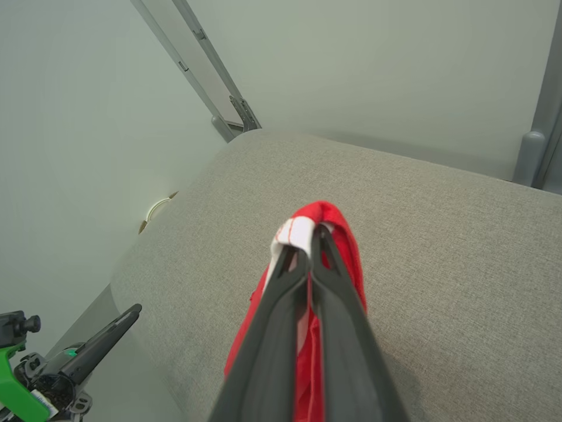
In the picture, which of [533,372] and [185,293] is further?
[185,293]

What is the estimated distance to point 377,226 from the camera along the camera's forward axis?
1.224 feet

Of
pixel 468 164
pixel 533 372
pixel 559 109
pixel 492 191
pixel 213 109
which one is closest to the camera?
pixel 533 372

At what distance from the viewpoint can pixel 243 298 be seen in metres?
0.396

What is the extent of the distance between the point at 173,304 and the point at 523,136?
0.683 metres

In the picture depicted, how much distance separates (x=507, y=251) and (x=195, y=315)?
400 mm

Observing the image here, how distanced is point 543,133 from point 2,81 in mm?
1072

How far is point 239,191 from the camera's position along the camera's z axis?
0.525m

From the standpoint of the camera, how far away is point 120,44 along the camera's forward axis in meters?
0.728

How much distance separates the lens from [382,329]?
302 mm

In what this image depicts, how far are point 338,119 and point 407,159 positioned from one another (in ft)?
1.305

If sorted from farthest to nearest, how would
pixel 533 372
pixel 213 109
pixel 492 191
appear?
pixel 213 109 > pixel 492 191 > pixel 533 372

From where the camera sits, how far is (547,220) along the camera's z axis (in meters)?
0.305

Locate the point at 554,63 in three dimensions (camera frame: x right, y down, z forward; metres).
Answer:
(0.419, -0.227, 0.400)

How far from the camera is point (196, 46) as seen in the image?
2.815 feet

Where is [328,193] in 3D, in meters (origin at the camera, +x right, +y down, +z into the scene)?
(0.074, -0.027, 0.439)

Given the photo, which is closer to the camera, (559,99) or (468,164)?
(559,99)

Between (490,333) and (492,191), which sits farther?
(492,191)

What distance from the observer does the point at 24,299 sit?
74.4 cm

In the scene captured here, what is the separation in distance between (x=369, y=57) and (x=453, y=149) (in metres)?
0.282

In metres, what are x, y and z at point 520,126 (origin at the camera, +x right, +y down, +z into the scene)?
(0.448, -0.158, 0.505)

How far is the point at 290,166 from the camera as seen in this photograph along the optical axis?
515mm

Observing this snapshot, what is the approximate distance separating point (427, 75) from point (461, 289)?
438 mm
